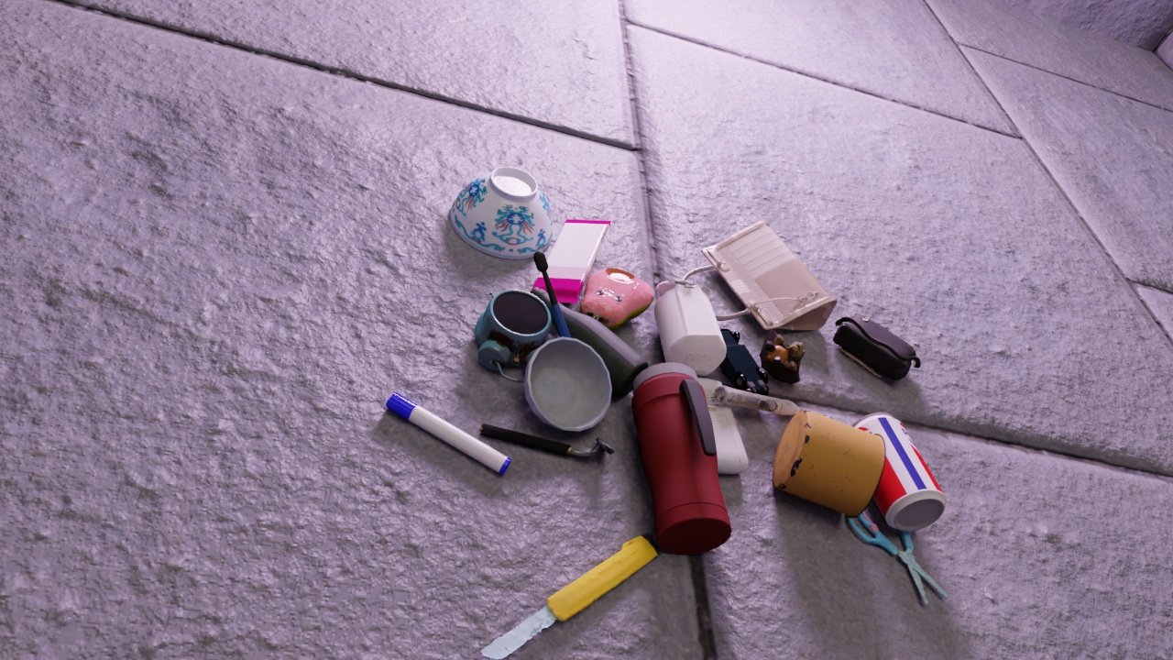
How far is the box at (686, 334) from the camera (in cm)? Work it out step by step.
Edge pixels: (678, 281), (701, 376)
Actual size across the view ~ 12.4 cm
Size in the image = sqrt((701 - 678)**2 + (376 - 281)**2) = 98 px
Focal length ~ 840 px
Distance from the camera = focal length * actual size / size in the image = 840 * 12.4 / 98 = 106.3 cm
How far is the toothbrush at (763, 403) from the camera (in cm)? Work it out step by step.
Edge pixels: (712, 393), (803, 411)
Actual size across the view ~ 11.4 cm
Size in the image = sqrt((803 - 712)**2 + (411 - 393)**2) = 93 px
Distance from the camera = focal length * actual size / size in the image = 840 * 11.4 / 93 = 103.0 cm
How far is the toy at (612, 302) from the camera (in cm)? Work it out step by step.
Edge pixels: (587, 279), (644, 311)
Actual size across the view ~ 8.4 cm
Size in the image = sqrt((644 - 587)**2 + (311 - 279)**2) = 65 px
Distance from the camera = focal length * actual size / size in the image = 840 * 8.4 / 65 = 108.6 cm
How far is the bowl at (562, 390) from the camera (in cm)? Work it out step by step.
Edge pixels: (567, 337), (567, 431)
Actual size across the view ~ 10.5 cm
Size in the image = 431 - 337 = 94 px
Distance from the camera = focal length * actual size / size in the image = 840 * 10.5 / 94 = 93.8 cm
